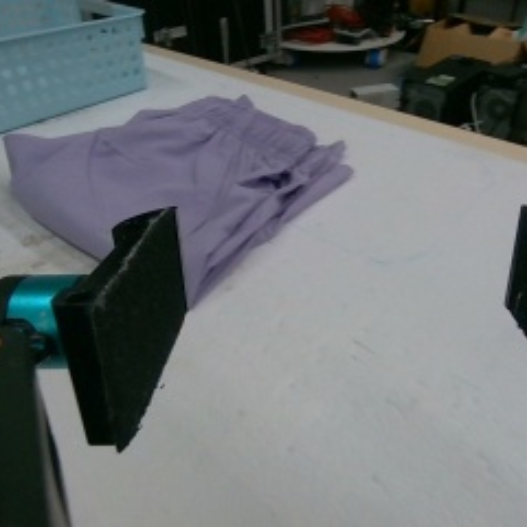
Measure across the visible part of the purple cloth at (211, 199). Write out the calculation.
Physical span ≈ 22.4 cm
Endpoints: (51, 229), (351, 173)
Apparent span = √((351 − 51)² + (229 − 173)²) = 305 px
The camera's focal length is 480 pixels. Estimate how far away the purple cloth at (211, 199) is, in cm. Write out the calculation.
Depth = focal length × physical span ÷ apparent span = 480 × 22.4 ÷ 305 = 35.3 cm
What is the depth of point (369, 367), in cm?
24.3
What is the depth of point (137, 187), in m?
0.353
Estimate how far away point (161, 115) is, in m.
0.393
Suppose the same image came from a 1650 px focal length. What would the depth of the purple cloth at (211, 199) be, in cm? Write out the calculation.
Depth = focal length × physical span ÷ apparent span = 1650 × 22.4 ÷ 305 = 121.2 cm
